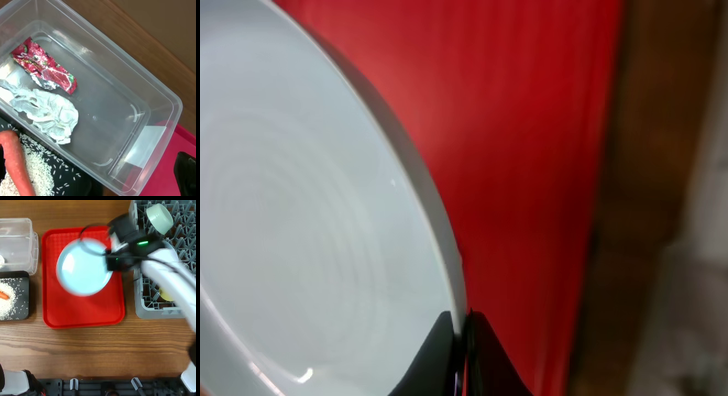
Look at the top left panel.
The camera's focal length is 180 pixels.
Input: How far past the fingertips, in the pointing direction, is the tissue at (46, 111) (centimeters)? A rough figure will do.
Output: 20 cm
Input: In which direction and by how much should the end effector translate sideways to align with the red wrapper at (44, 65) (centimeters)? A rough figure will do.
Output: 9 cm to the left
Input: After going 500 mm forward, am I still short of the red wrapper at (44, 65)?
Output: no
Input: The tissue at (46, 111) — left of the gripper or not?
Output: yes
